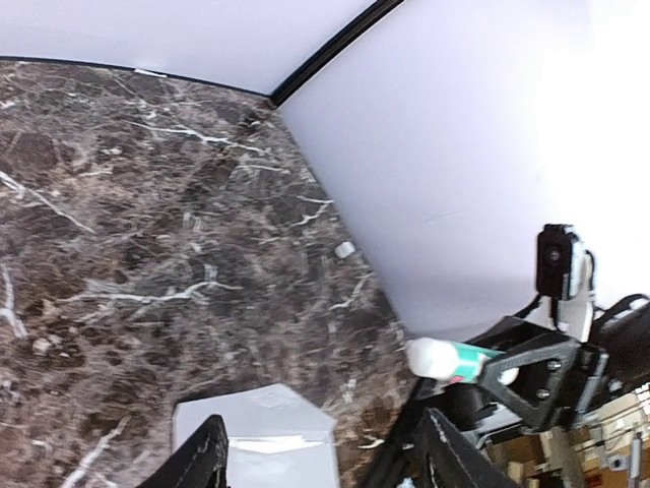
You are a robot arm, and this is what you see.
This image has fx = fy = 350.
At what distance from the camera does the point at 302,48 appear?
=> About 707 millimeters
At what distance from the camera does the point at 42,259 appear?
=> About 255 millimeters
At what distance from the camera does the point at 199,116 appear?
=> About 544 millimeters
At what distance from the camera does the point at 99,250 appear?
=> About 309 millimeters
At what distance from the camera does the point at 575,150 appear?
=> About 537 millimeters
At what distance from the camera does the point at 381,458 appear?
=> About 456 millimeters
